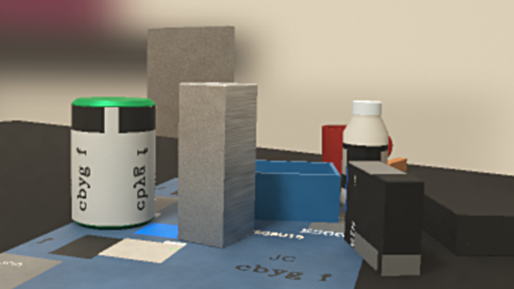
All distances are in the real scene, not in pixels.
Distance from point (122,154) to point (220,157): 9.3 centimeters
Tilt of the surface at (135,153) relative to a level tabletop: 90°
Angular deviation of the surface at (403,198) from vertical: 0°
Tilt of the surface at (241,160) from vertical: 0°
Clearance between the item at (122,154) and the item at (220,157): 4.6 centimeters
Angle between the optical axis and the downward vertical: 83°
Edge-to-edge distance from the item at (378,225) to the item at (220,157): 7.4 centimeters
